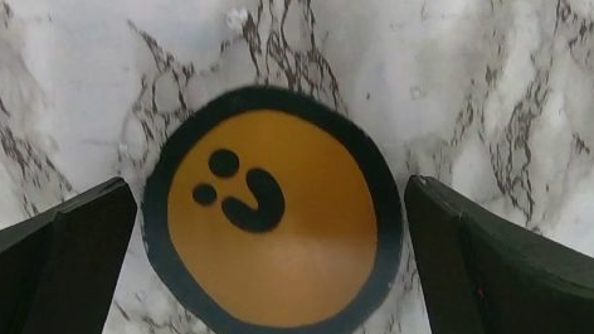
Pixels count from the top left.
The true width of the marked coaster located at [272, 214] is 88 millimeters.
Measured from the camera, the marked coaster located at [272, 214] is 157 millimeters away.
